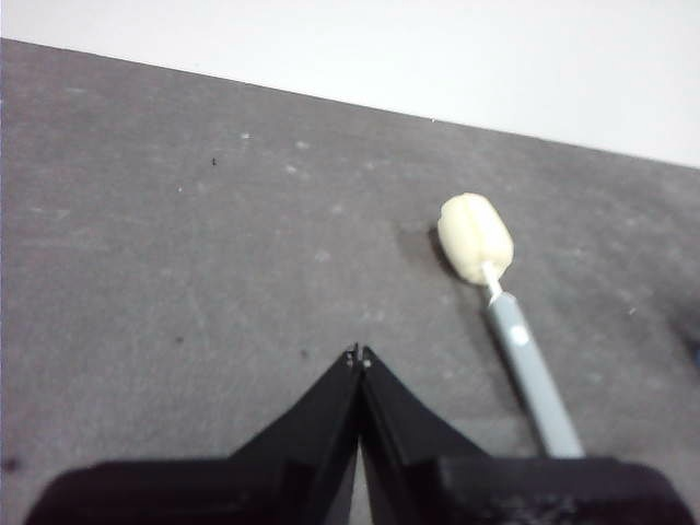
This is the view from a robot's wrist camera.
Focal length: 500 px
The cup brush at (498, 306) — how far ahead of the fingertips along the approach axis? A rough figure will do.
In the gripper's forward direction, the gap from the tips to the cup brush at (498, 306) measures 0.21 m.
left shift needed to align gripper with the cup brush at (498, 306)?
No.
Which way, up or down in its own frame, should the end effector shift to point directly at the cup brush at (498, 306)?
To aim directly at the cup brush at (498, 306), the end effector must shift, in its own frame, down.
